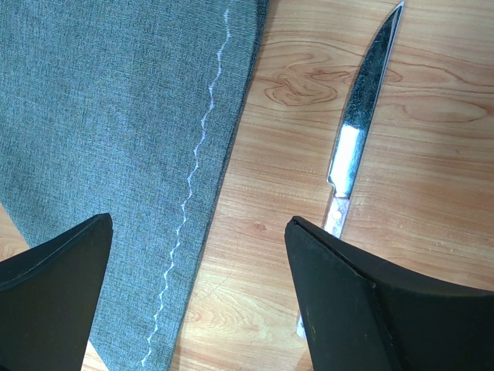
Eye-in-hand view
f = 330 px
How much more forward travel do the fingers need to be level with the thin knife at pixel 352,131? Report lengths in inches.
That'd be 3.2 inches.
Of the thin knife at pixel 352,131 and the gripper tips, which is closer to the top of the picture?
The thin knife at pixel 352,131 is nearer the top of the picture than the gripper tips.
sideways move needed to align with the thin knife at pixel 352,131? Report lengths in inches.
Estimate: 4.0 inches to the right.
